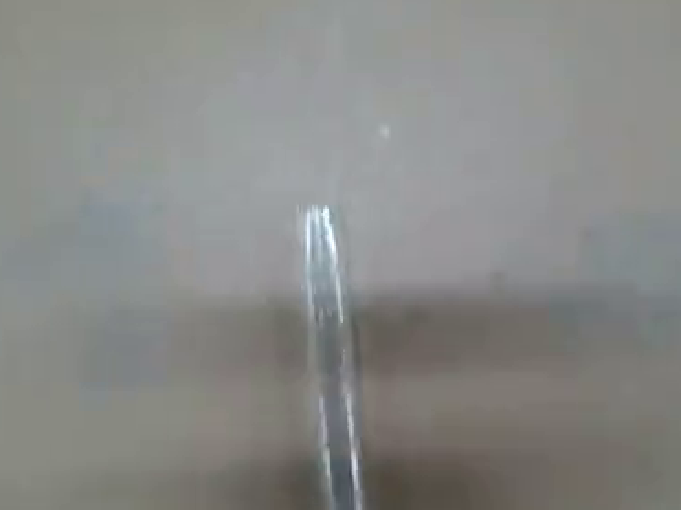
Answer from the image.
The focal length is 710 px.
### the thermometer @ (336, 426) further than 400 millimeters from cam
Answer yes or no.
No

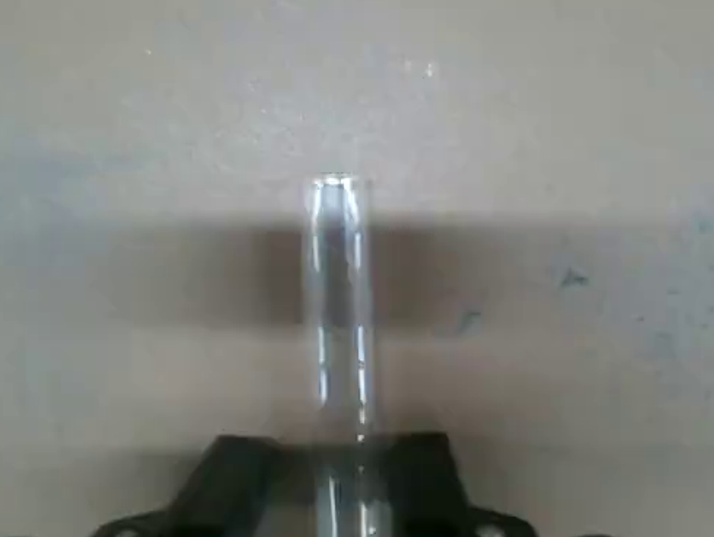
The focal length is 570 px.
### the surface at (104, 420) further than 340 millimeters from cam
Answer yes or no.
No

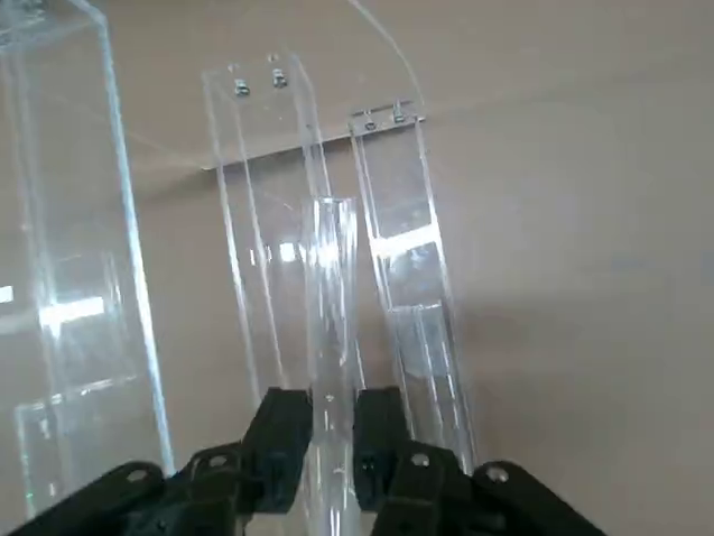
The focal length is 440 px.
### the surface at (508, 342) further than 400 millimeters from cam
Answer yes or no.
No

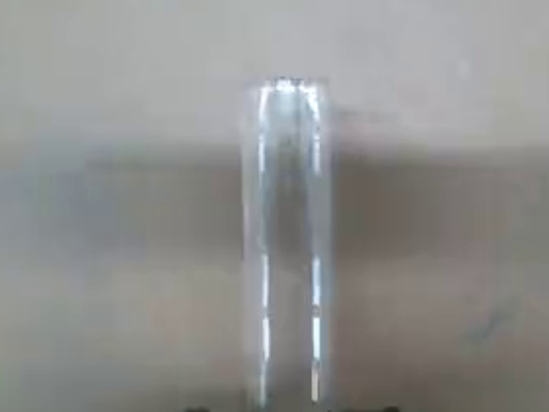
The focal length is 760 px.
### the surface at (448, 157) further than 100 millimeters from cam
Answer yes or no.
Yes

